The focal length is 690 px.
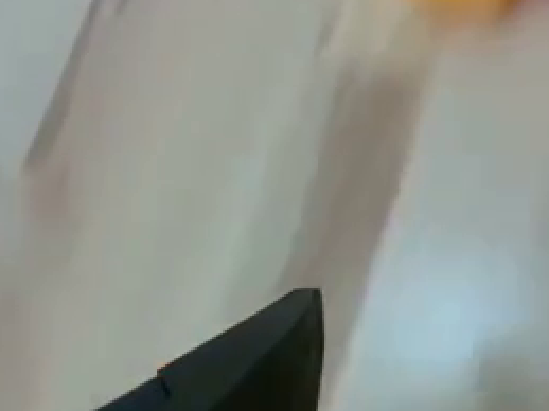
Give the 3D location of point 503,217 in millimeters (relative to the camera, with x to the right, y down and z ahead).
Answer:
(66, 3, 190)

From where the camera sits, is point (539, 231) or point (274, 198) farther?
point (274, 198)

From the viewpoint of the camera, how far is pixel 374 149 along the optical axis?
8.28 inches

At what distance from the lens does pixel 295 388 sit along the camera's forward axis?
3.62 inches

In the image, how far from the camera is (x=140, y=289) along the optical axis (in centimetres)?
23.1

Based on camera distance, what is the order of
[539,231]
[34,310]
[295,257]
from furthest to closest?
[34,310]
[295,257]
[539,231]

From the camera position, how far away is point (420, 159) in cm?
20.4

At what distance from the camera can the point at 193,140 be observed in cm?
23.6

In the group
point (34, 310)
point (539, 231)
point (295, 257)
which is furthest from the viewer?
point (34, 310)

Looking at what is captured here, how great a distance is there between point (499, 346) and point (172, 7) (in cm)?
16.0

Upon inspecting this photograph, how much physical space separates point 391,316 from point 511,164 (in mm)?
57

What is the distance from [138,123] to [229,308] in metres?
0.07

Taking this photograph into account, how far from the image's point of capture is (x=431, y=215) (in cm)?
19.9

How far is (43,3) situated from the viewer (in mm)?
273

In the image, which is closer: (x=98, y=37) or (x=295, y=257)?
(x=295, y=257)

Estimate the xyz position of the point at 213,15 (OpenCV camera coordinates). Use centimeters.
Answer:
(-2.0, -6.5, 24.4)

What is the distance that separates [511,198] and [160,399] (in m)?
0.14

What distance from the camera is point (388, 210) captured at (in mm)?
204

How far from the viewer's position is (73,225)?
24.7 cm

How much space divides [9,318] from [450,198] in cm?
15.0

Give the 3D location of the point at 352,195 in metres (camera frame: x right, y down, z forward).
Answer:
(0.024, -0.003, 0.210)

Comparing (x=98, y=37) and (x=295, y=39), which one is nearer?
(x=295, y=39)

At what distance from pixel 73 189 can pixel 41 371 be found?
59mm
